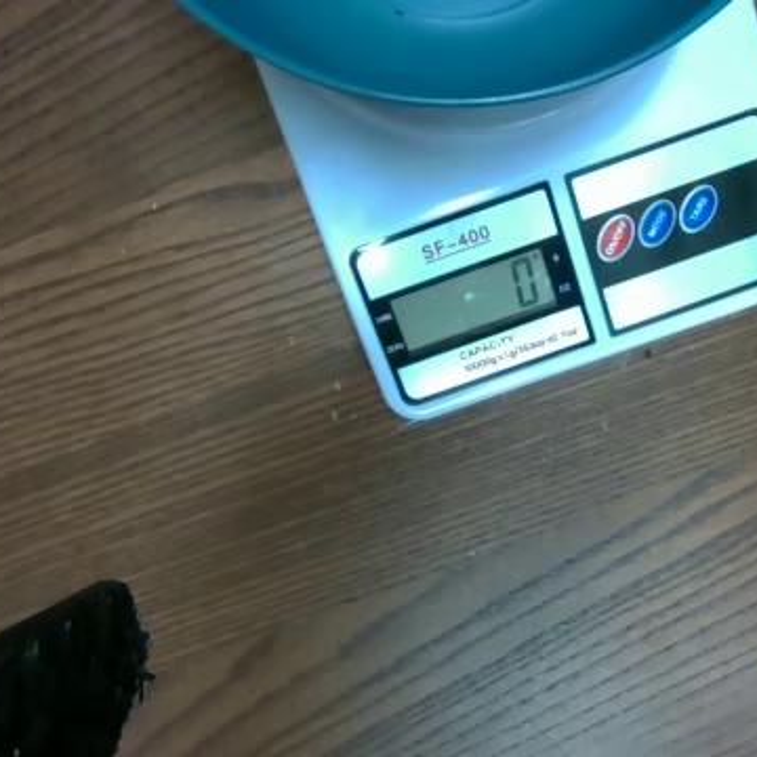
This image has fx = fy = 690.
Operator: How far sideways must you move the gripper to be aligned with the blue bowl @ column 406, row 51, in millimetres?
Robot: The side offset from the fingertips to the blue bowl @ column 406, row 51 works out to 19 mm left.
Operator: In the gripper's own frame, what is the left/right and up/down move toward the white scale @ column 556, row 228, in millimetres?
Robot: Aligning the claw with the white scale @ column 556, row 228 in the gripper frame takes 26 mm right and 19 mm up.
